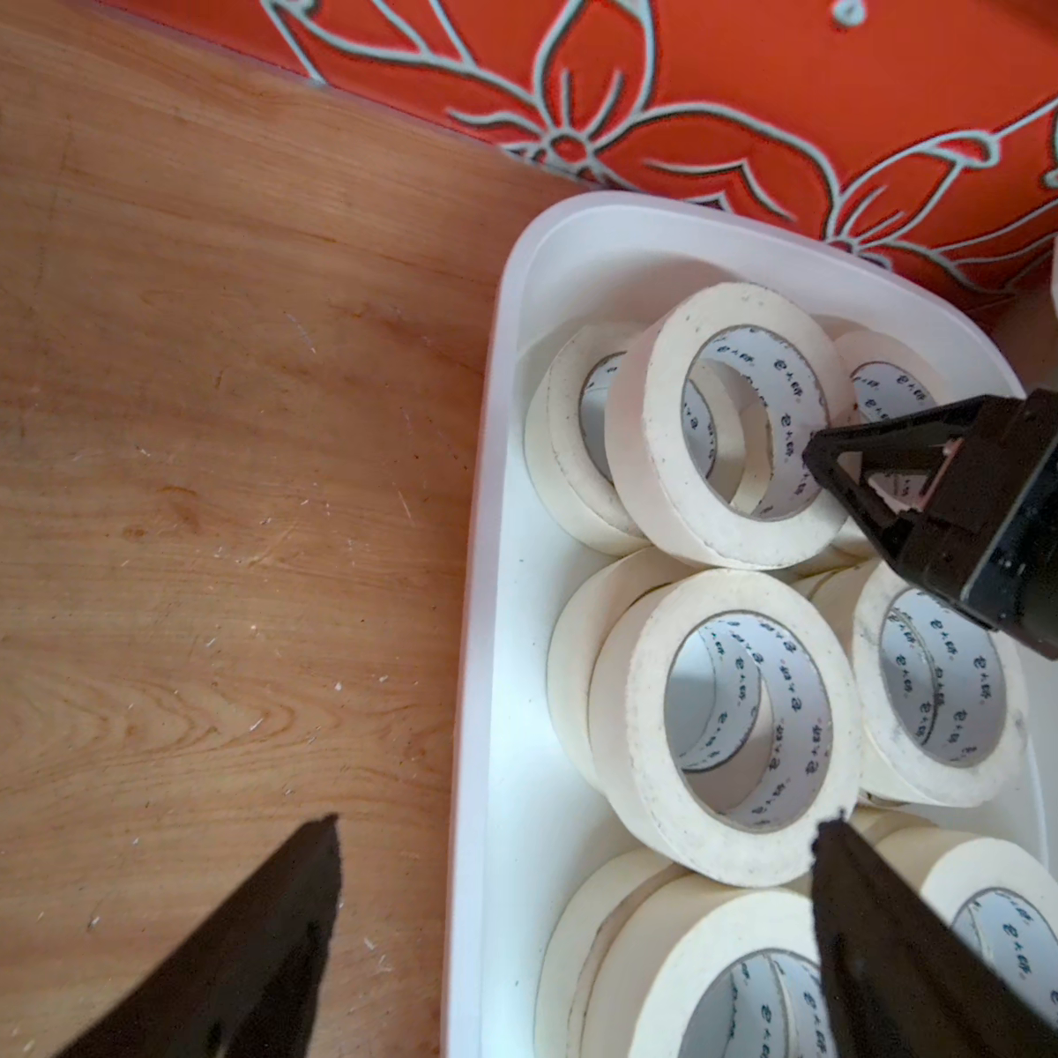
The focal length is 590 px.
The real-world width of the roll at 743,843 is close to 0.12 m.
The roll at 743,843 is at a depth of 0.22 m.
